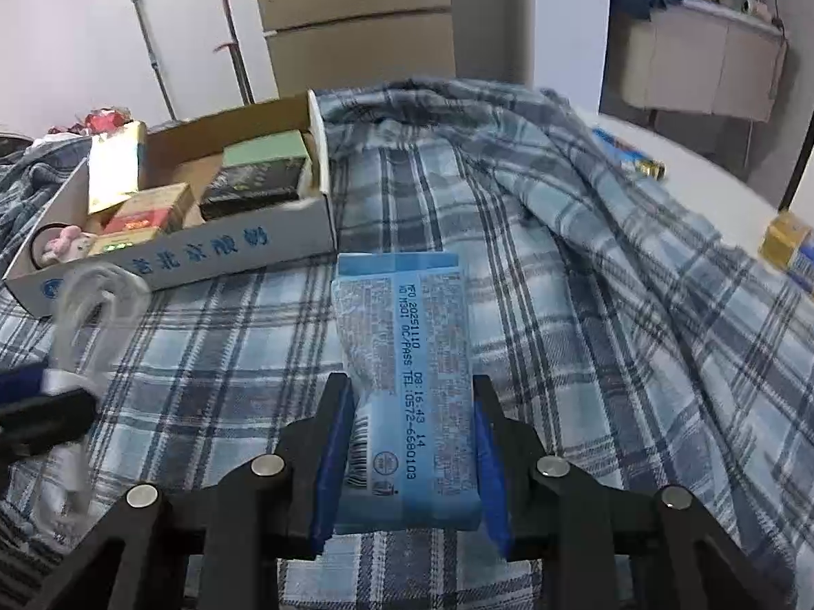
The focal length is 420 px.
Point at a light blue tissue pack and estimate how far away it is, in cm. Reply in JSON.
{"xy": [405, 341], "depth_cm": 10.8}
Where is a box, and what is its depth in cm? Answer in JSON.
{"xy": [213, 259], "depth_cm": 22.5}
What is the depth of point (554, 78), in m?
1.148
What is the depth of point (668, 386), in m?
0.136
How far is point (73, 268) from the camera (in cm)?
20.1
